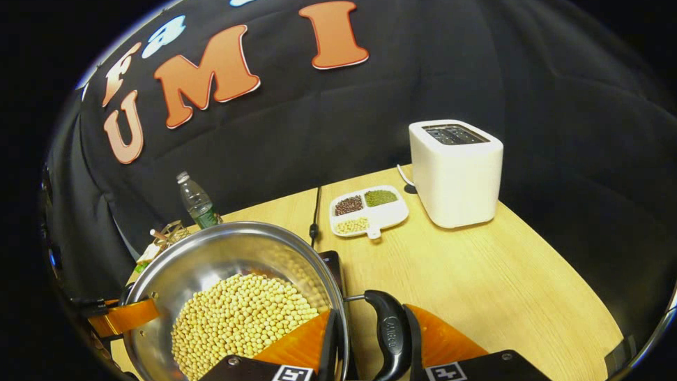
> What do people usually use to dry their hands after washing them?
A towel
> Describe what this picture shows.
A gripper with orange fingers is over a wooden table holding a metal pan of pale round beans, a divided white dish, a white boxy appliance and a plastic bottle, with large letters on a black cloth behind.
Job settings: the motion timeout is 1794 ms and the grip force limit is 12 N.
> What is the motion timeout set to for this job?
The motion timeout is set to 1794 ms.
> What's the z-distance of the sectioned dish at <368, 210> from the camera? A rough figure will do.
around 46 cm
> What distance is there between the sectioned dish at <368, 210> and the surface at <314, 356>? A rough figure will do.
around 39 cm
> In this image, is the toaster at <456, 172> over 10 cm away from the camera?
yes
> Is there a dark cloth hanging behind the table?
Yes, a dark cloth hangs behind the table.
